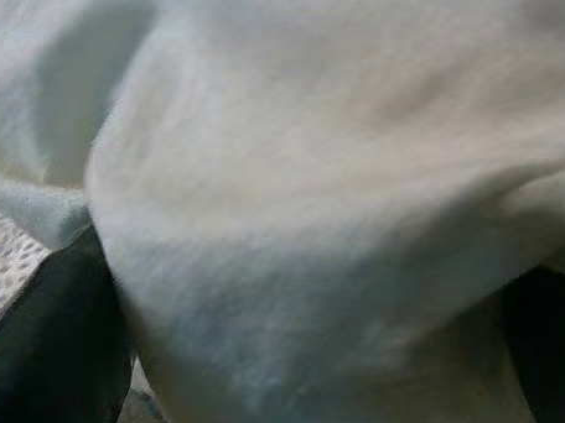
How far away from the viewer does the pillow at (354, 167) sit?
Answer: 2.6 inches
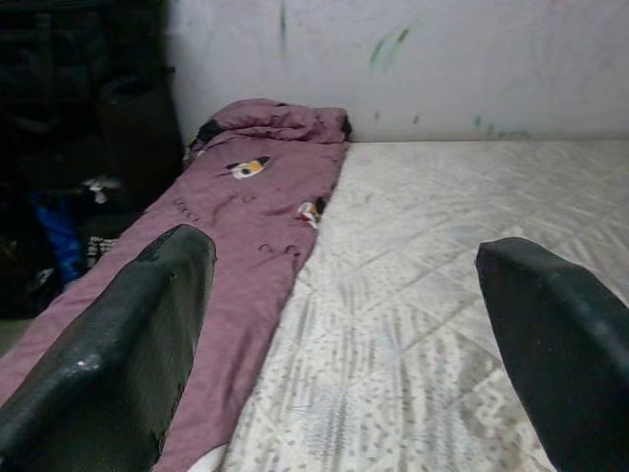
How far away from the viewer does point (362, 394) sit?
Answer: 20.6 inches
